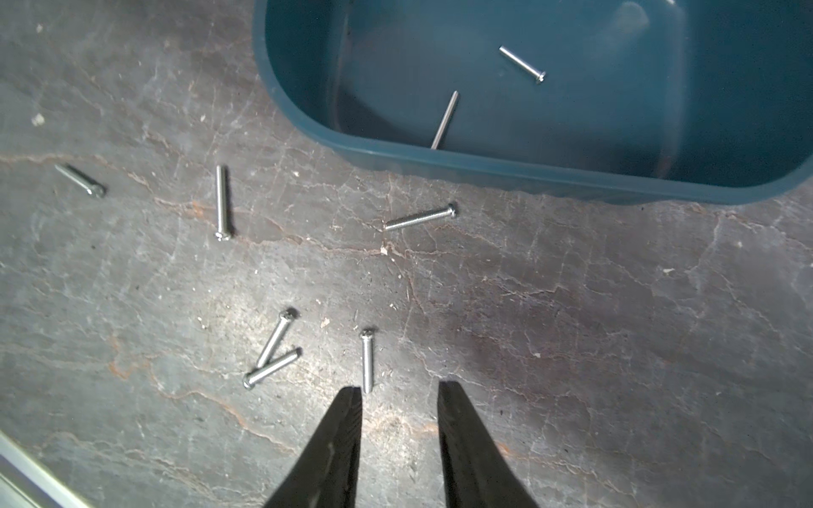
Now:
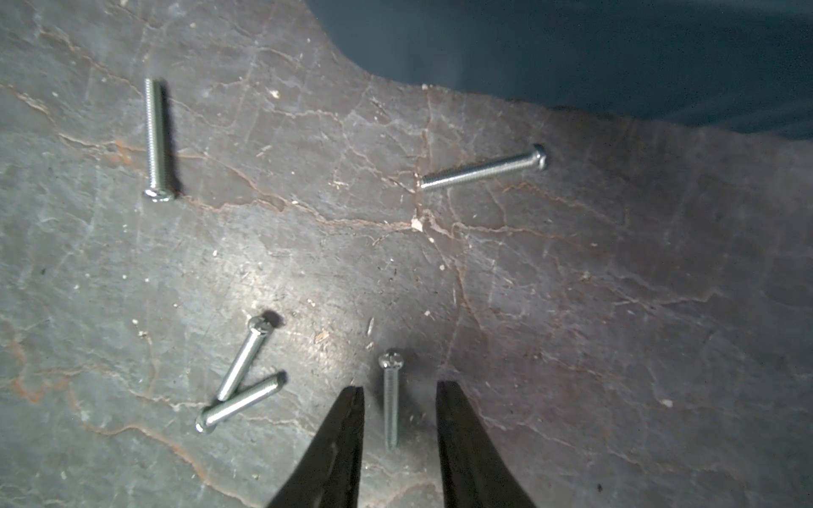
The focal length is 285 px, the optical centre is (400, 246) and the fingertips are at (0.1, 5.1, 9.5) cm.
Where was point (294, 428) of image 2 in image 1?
[306, 385]
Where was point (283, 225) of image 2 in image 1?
[301, 253]
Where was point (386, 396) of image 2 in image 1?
[366, 358]
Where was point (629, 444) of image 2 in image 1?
[516, 383]
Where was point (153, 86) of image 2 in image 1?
[219, 168]
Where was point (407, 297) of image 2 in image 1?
[378, 296]
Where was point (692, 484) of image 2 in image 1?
[556, 405]
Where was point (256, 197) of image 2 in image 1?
[283, 236]
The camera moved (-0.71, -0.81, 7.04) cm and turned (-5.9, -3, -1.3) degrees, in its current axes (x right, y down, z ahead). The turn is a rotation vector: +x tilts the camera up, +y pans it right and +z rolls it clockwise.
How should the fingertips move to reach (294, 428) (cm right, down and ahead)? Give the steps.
In image 1: (306, 385)
Lens distortion: small
Without the rotation = (306, 385) rotated by (5.9, 3, 1.3) degrees = (323, 347)
Parallax in y = 347 - 428 = -81 px
Pixels from centre = 347 - 246 = 101 px
Depth = (focal length * move down - pixels from centre * move ahead) / parallax = (285 * (-0.81) - 101 * 7.04) / (-81) = (-230.85 - 711.04) / (-81) = -941.89 / (-81) = 11.6 cm
Right of the camera: about -4.3 cm
Down from the camera: about 7.0 cm
From the fingertips = (right, down, depth) - fingertips = (-4.3, 7.0, 11.6) - (0.1, 5.1, 9.5) = (-4.4, 1.9, 2.1) cm
Between the fingers? no
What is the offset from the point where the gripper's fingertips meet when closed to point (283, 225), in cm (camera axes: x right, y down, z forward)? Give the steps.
In image 1: (301, 253)
Lens distortion: small
Without the rotation = (301, 253) rotated by (5.9, 3, 1.3) degrees = (317, 222)
Parallax in x = 317 - 283 = 34 px
Pixels from centre = 317 - 400 = -83 px
Depth = (focal length * move right - pixels from centre * move ahead) / parallax = (285 * (-0.71) - (-83) * 7.04) / 34 = (-202.35 - (-584.32)) / 34 = 381.97 / 34 = 11.2 cm
Right of the camera = (x - centre x) * depth / focal length = (283 - 400) * 11.2 / 285 = -4.6 cm
Down from the camera = (y - centre y) * depth / focal length = (225 - 246) * 11.2 / 285 = -0.8 cm
From the fingertips = (right, down, depth) - fingertips = (-4.6, -0.8, 11.2) - (0.1, 5.1, 9.5) = (-4.7, -5.9, 1.7) cm
Between the fingers? no
